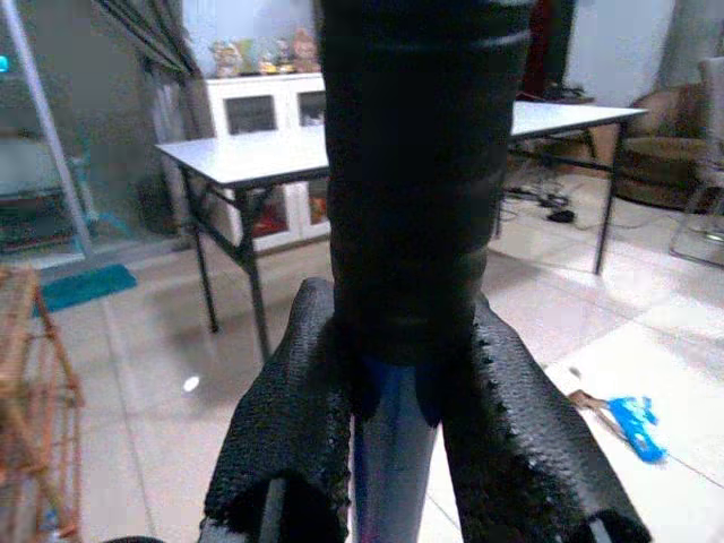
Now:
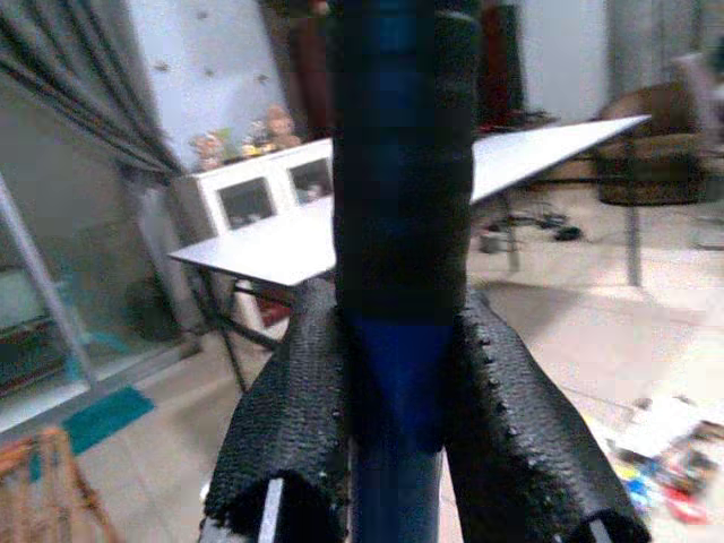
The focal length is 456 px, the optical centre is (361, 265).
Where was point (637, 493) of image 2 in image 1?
hidden
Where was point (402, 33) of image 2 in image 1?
moved
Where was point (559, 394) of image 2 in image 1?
on the gripper
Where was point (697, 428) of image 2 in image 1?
[575, 397]
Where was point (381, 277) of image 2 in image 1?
moved
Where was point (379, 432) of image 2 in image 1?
on the gripper
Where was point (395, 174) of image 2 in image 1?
moved
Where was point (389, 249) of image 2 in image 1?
moved
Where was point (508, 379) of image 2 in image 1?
on the gripper
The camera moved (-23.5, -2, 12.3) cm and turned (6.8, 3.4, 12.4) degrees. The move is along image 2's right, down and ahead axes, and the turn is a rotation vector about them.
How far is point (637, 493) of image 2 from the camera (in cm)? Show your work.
In image 1: hidden, so can't triangulate
Depth ≈ 103.2 cm
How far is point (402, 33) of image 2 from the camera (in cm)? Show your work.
In image 1: it moved, so can't triangulate
Depth ≈ 6.0 cm
